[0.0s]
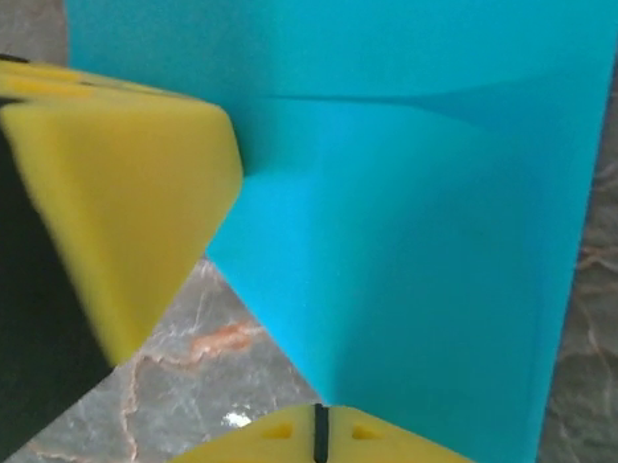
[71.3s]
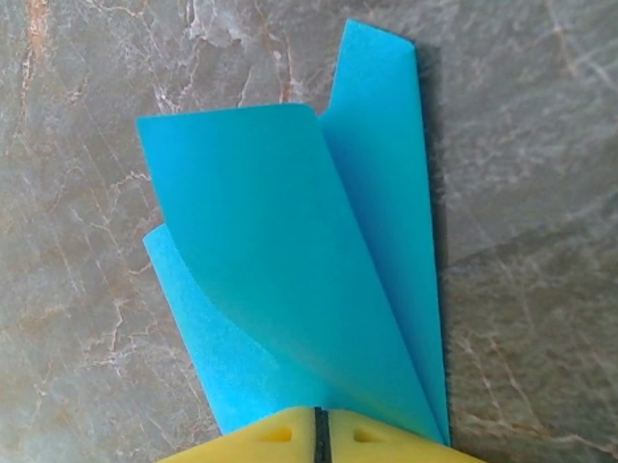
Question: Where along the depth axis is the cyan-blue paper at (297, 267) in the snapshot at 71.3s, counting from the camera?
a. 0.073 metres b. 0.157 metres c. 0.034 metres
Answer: a.

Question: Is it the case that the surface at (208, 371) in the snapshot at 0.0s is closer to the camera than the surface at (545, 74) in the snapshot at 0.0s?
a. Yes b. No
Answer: b.

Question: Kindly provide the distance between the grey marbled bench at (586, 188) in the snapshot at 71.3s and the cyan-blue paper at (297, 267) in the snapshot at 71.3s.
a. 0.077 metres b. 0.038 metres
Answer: b.

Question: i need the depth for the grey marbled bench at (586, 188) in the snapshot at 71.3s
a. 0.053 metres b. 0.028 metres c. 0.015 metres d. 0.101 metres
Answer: a.

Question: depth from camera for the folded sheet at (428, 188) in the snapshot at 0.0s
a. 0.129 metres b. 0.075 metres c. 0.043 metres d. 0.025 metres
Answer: b.

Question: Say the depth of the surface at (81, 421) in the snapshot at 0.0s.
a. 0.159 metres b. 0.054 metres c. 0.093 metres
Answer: a.

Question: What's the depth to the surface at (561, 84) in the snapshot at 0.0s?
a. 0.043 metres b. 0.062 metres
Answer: b.

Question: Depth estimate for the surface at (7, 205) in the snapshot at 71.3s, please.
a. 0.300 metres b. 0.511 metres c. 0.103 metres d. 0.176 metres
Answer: d.

